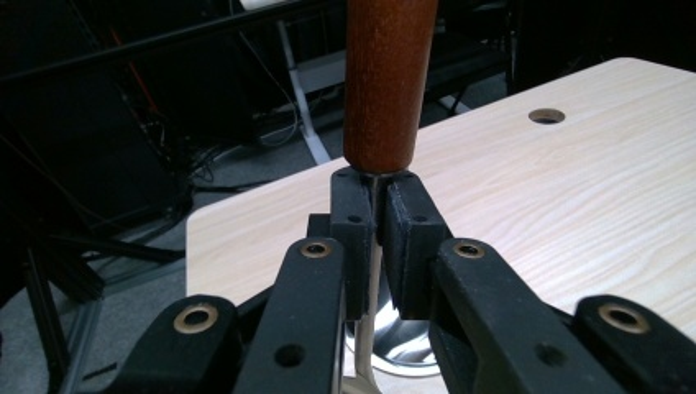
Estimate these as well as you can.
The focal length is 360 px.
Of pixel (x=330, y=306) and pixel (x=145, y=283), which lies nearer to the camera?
Pixel (x=330, y=306).
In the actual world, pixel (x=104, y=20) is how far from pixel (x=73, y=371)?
1.45m.
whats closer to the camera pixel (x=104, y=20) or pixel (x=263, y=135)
Pixel (x=104, y=20).
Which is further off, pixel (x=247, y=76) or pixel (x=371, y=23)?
Pixel (x=247, y=76).
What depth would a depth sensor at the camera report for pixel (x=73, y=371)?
1.05m.
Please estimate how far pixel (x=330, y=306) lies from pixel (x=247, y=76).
2.06m.
